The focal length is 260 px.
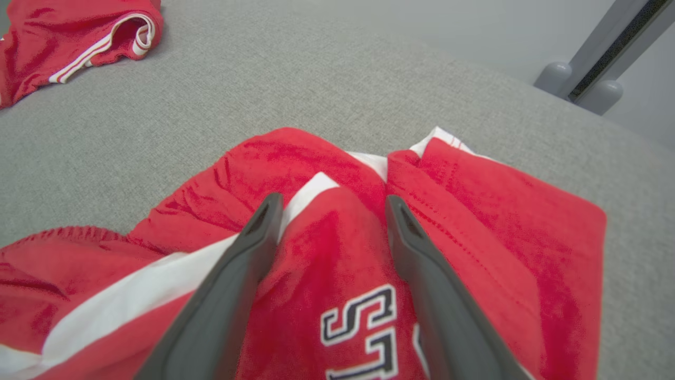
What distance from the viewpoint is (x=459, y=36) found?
0.473 meters

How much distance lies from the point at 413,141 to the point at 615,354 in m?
0.155

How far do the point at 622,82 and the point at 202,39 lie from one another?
1.940 ft

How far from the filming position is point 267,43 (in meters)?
0.262

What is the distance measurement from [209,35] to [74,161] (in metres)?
0.176

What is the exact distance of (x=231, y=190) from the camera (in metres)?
0.134

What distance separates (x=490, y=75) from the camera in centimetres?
23.2

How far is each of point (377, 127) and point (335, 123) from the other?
32 millimetres

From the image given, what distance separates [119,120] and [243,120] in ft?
0.351

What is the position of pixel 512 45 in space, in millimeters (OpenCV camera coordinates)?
(303, -241, 429)

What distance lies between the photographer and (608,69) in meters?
0.372

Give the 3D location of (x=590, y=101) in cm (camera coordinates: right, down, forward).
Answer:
(42.7, -14.3, 41.2)

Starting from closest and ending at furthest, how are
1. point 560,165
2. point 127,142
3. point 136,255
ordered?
point 136,255 → point 560,165 → point 127,142

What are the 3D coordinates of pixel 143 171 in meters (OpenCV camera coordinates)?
(-0.137, -0.011, 0.182)

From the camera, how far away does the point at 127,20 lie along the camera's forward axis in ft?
0.804

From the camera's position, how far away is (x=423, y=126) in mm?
194

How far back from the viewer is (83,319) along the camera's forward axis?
0.310 ft

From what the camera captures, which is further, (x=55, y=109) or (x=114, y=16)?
(x=114, y=16)

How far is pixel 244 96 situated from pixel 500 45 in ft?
1.510

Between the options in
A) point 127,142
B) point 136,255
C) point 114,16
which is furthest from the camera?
point 114,16

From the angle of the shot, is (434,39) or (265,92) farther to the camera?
(434,39)

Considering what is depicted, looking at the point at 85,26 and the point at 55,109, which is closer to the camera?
the point at 55,109

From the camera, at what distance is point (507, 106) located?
0.681ft
